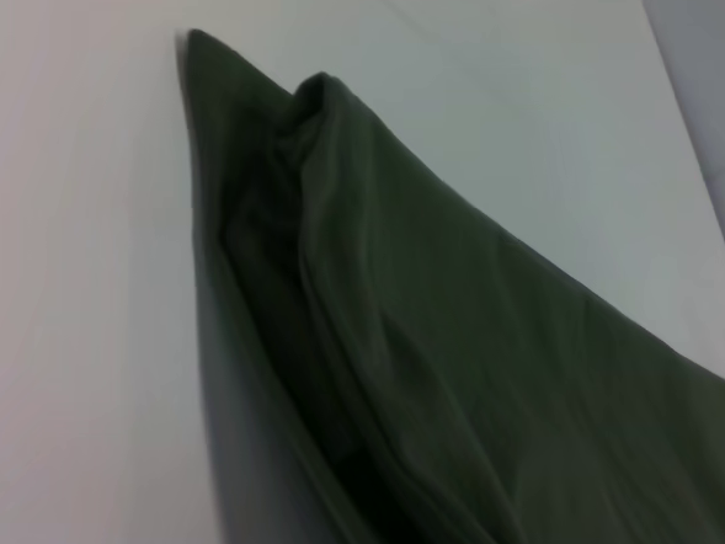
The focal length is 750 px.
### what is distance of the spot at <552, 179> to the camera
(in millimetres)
Estimated at 517 millimetres.

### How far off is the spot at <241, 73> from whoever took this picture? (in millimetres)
Looks like 285 millimetres.

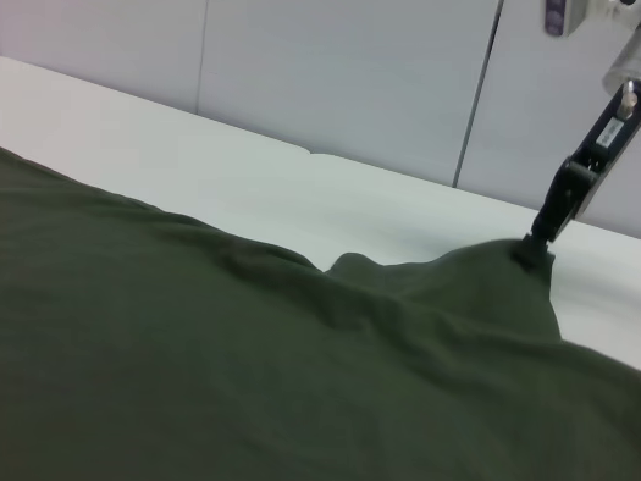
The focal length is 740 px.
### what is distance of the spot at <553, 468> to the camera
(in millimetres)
Estimated at 404 millimetres.

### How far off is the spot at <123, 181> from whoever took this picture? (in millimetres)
Looks like 724 millimetres.

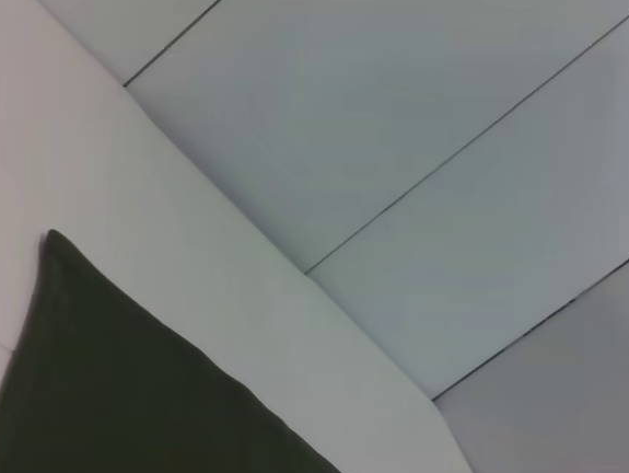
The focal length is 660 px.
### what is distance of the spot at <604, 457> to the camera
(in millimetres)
Estimated at 968 millimetres.

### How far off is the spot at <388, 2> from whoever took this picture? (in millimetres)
Looks like 904 millimetres.

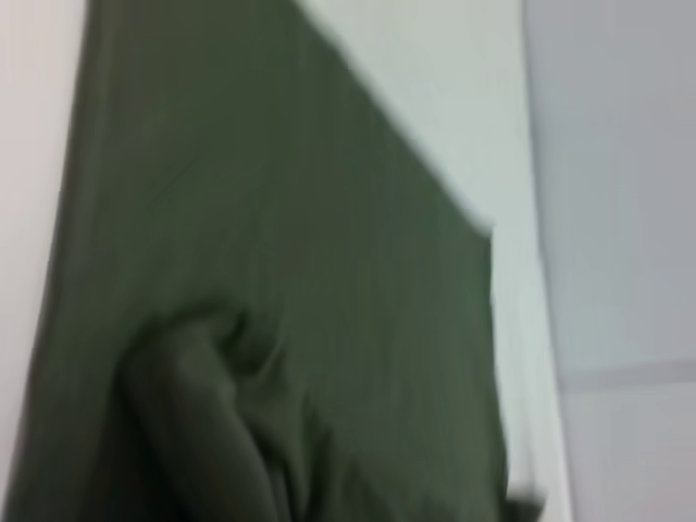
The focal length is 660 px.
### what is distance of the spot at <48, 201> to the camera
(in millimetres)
Estimated at 219 millimetres.

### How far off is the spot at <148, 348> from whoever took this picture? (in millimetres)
Looks like 246 millimetres.

